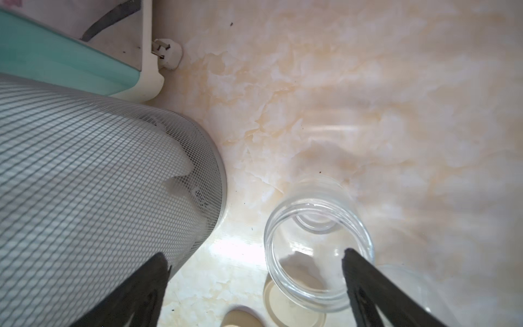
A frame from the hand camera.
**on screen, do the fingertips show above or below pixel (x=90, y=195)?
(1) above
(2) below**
(2)

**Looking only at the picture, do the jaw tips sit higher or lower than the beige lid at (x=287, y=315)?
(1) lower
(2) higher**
(2)

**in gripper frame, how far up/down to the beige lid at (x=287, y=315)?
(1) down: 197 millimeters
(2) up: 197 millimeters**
(1)

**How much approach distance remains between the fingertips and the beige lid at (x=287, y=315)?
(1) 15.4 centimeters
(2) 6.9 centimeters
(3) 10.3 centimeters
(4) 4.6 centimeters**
(2)

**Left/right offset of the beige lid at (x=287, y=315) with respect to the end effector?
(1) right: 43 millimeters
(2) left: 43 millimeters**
(1)

